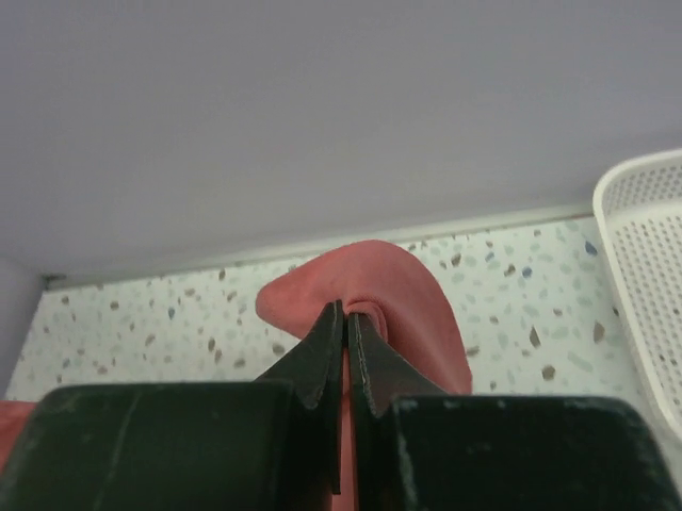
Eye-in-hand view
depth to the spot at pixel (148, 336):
26.6 inches.
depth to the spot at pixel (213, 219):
25.0 inches.
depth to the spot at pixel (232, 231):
26.1 inches.
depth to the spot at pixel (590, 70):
16.4 inches.
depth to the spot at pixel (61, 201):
23.4 inches.
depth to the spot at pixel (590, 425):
1.2 inches.
